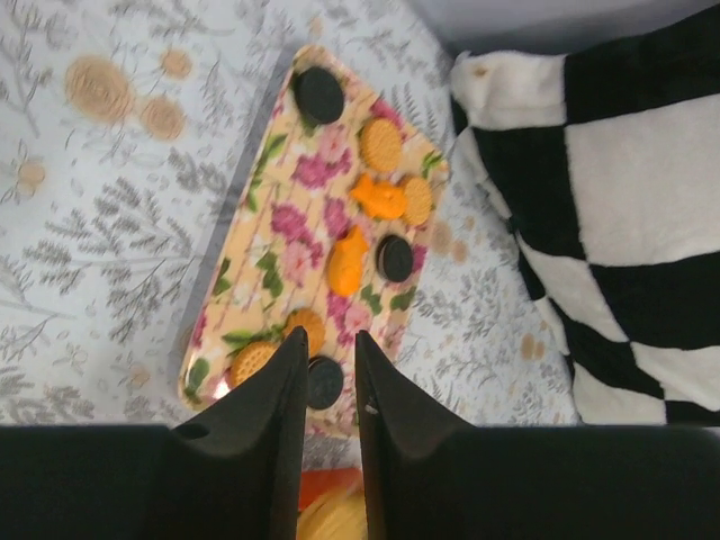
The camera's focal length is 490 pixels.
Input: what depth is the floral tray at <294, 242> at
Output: 394 millimetres
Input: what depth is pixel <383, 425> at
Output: 77 millimetres
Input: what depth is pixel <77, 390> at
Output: 292 millimetres
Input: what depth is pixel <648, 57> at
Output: 419 millimetres
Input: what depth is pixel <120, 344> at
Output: 309 millimetres
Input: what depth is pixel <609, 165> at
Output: 448 millimetres
